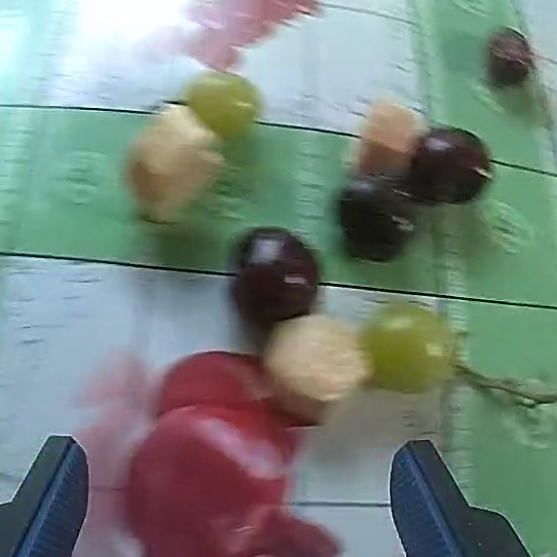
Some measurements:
Question: Depth estimate for the banana chunk at x=316, y=361, please. Measure in mm.
Answer: It's about 170 millimeters away.

Question: How wide is the banana chunk at x=316, y=361 from the gripper's point of view? Measure in mm.
Answer: Around 27 millimeters across.

